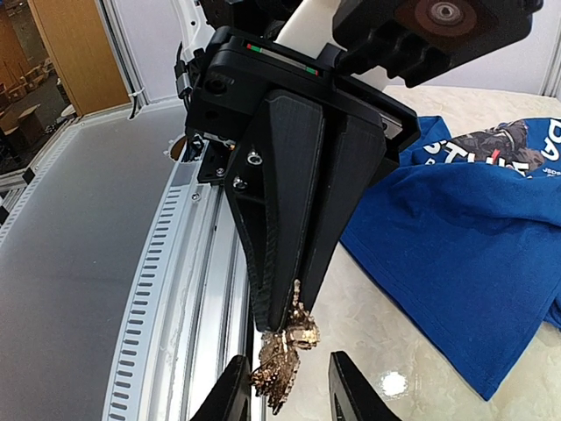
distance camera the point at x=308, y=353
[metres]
Approximately 0.228 metres.
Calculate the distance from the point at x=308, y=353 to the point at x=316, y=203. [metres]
Approximately 0.179 metres.
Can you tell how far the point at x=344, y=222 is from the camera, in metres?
Approximately 0.098 metres.
